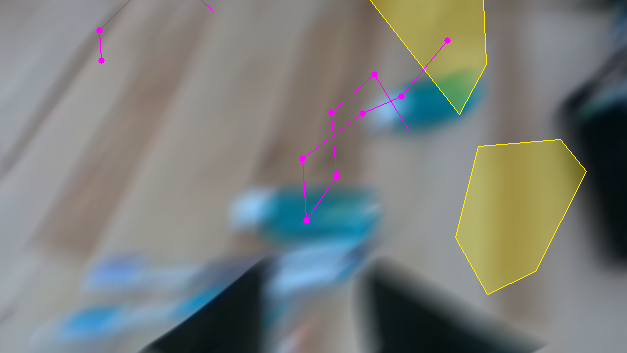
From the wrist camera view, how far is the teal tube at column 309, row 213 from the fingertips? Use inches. 5.9
